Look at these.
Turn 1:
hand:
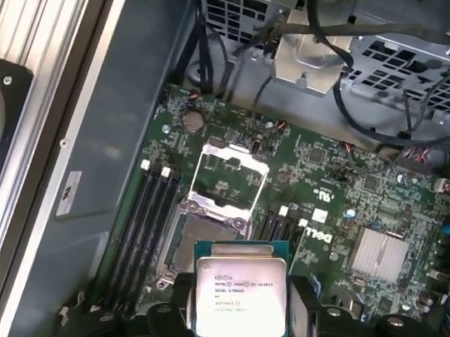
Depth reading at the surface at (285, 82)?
9.7 inches

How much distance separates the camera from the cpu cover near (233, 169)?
12.6 inches

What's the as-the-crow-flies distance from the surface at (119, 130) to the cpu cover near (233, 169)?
4.6 inches

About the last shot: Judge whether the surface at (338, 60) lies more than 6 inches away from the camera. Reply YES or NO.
YES

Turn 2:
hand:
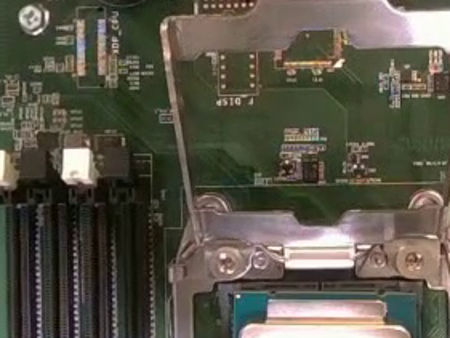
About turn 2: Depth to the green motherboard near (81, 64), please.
6.7 inches

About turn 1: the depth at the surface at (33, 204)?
6.7 inches

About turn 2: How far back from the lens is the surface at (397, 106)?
6.3 inches

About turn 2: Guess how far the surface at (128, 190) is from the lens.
6.2 inches

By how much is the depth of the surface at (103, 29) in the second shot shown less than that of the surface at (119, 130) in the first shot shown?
3.2 inches

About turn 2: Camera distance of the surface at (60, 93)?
6.7 inches

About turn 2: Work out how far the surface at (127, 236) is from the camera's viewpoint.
6.5 inches

